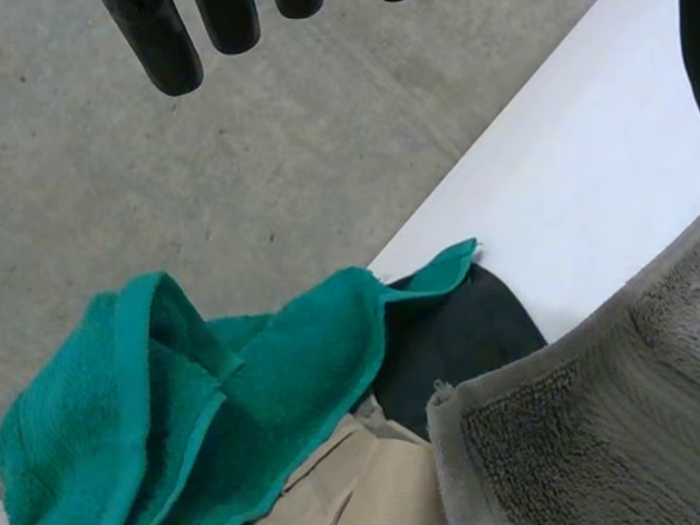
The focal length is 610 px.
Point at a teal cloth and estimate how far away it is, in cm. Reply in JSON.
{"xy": [164, 431], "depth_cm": 29.2}
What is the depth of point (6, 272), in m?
0.575
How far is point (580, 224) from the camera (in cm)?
37.4
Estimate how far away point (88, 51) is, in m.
0.579
